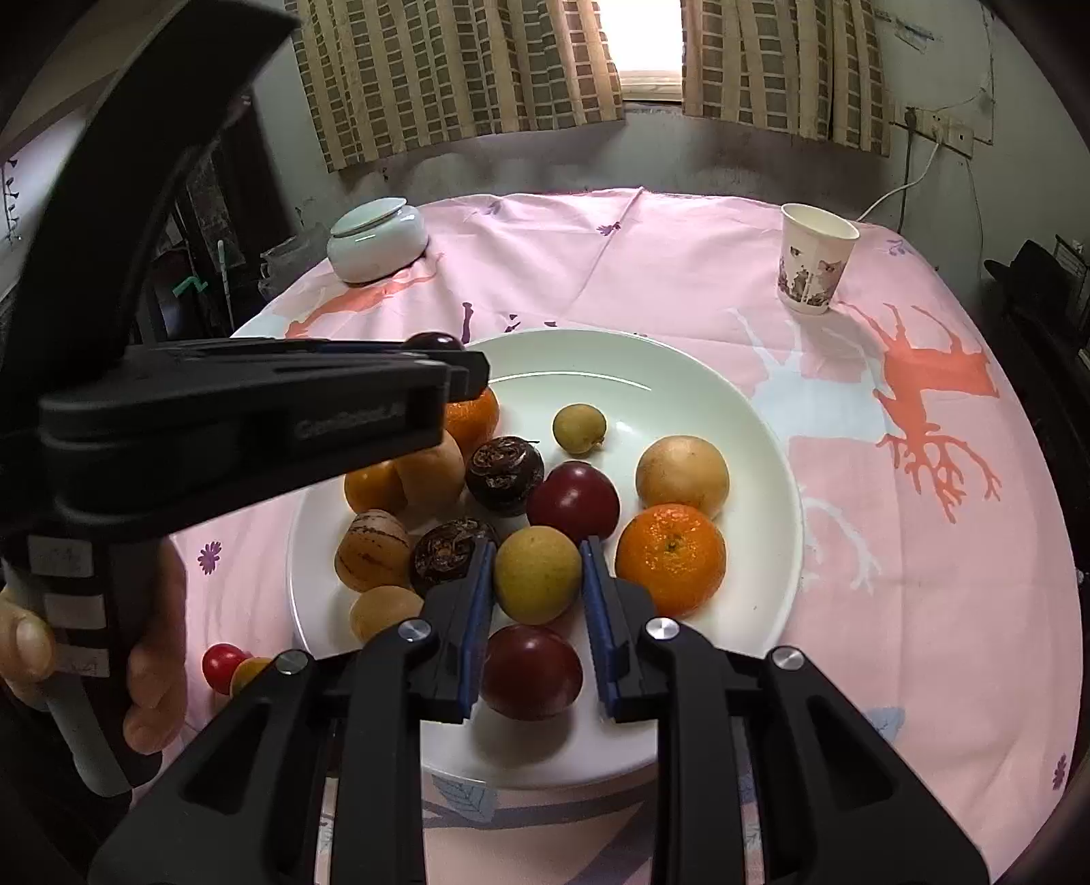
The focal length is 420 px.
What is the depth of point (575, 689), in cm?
13.3
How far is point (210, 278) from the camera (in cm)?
126.9
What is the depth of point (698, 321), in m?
0.310
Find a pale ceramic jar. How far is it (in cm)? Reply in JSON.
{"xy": [380, 237], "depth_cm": 44.0}
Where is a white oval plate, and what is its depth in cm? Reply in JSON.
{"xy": [652, 391], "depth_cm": 24.0}
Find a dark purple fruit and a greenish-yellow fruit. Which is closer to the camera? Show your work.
Dark purple fruit: pixel (505, 468), depth ≈ 20.7 cm
Greenish-yellow fruit: pixel (539, 570), depth ≈ 10.8 cm
Comparison: 10.8 < 20.7
Answer: greenish-yellow fruit
